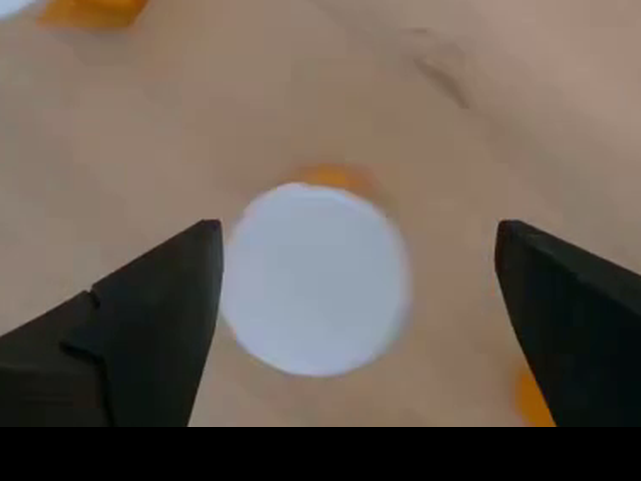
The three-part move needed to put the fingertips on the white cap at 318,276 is 9 mm to the left, 15 mm down and 11 mm forward.
